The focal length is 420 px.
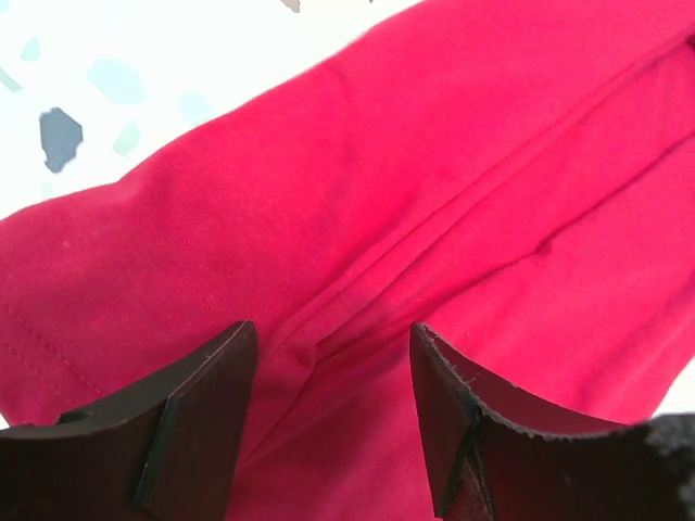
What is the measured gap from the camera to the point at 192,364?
104mm

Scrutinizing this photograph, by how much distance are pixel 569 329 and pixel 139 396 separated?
17.8 cm

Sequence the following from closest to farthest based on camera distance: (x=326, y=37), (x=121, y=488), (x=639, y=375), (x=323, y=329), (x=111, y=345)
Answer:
(x=121, y=488) < (x=111, y=345) < (x=323, y=329) < (x=326, y=37) < (x=639, y=375)

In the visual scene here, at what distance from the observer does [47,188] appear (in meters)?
0.14

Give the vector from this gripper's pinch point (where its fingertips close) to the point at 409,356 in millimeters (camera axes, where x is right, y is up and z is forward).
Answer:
(28, -8, 2)

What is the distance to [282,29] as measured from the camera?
0.560 ft

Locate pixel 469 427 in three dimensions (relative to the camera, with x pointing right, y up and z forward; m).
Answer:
(0.021, -0.030, 0.078)

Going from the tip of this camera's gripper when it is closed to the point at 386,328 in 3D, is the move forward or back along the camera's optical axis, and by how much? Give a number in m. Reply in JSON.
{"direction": "forward", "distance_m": 0.019}

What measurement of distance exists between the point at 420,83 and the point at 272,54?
0.207ft

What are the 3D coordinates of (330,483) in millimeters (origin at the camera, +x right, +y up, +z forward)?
(-9, -79, 152)

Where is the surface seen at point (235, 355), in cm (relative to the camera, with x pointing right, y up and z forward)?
(-3.4, -2.6, 12.2)

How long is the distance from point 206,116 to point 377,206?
0.07m

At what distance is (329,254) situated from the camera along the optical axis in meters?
0.16

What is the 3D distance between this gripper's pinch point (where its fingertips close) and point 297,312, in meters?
0.01

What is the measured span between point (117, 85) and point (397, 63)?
109 millimetres

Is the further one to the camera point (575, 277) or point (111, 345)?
point (575, 277)

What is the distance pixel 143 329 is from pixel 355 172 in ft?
0.30

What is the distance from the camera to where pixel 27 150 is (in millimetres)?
136

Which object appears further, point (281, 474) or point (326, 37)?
point (326, 37)

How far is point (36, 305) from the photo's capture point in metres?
0.13

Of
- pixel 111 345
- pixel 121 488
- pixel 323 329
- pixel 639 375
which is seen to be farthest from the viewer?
pixel 639 375

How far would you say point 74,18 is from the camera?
145 mm

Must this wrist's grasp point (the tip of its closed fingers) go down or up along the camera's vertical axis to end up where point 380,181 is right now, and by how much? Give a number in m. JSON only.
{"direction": "up", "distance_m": 0.057}

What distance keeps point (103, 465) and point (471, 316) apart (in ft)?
0.48

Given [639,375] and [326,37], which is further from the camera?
[639,375]

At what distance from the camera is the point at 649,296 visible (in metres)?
0.21

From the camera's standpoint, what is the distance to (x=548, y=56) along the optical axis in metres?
0.20
